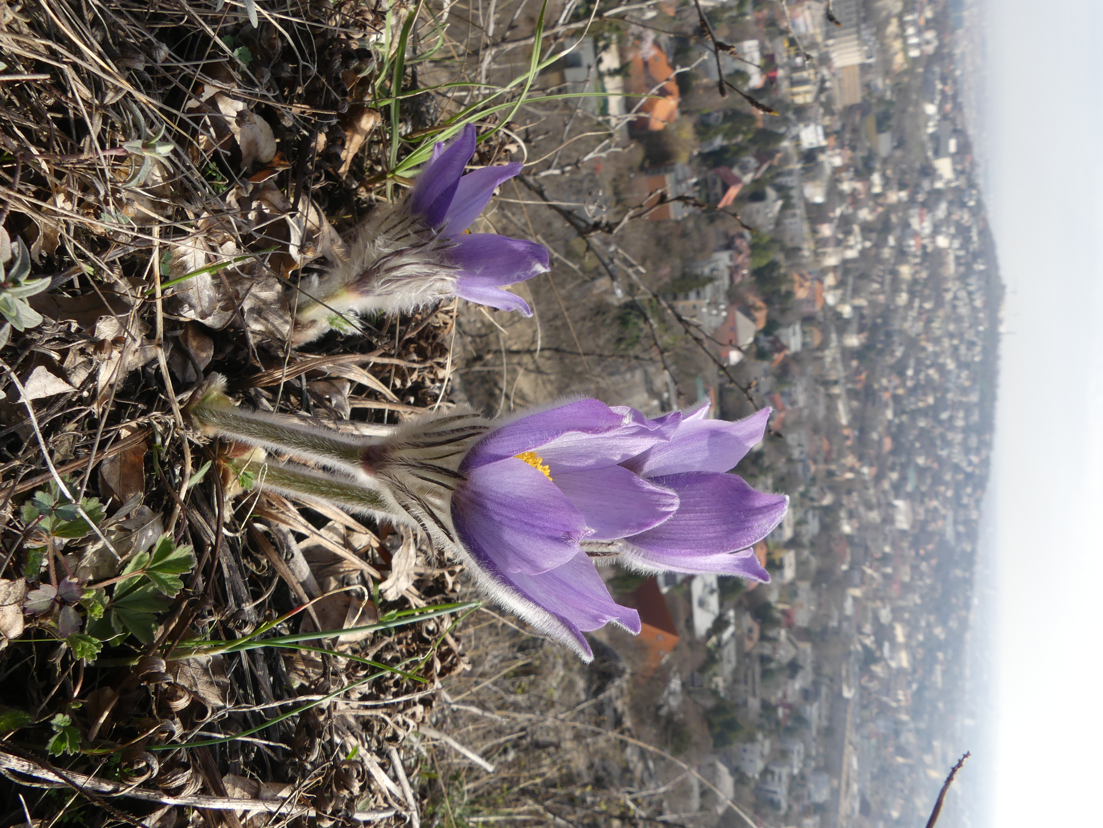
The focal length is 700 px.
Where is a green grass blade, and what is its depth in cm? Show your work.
Location: (322, 634)
Opposite edges: (168, 658), (481, 603)
Size in pixels = sqrt((481 - 168)^2 + (658 - 603)^2) = 318 px
Physical size ≈ 7.0 cm
Depth = focal length * physical size / size in pixels = 700 * 7.0 / 318 = 15.4 cm
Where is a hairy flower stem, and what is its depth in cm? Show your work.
Location: (280, 434)
Opposite edges: (190, 410), (362, 456)
Size in pixels = sqrt((362 - 190)^2 + (456 - 410)^2) = 178 px
Physical size ≈ 3.9 cm
Depth = focal length * physical size / size in pixels = 700 * 3.9 / 178 = 15.3 cm
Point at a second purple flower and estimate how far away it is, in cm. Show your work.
Location: (425, 250)
Opposite edges: (295, 323), (520, 170)
Size in pixels = sqrt((520 - 295)^2 + (323 - 170)^2) = 272 px
Physical size ≈ 6.6 cm
Depth = focal length * physical size / size in pixels = 700 * 6.6 / 272 = 17.0 cm
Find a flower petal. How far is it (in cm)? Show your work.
Location: (551, 595)
Opposite edges: (458, 551), (639, 633)
Size in pixels = sqrt((639 - 458)^2 + (633 - 551)^2) = 199 px
Physical size ≈ 3.7 cm
Depth = focal length * physical size / size in pixels = 700 * 3.7 / 199 = 13.0 cm
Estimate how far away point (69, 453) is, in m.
0.148
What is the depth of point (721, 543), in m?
0.137
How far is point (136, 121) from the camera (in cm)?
15.5
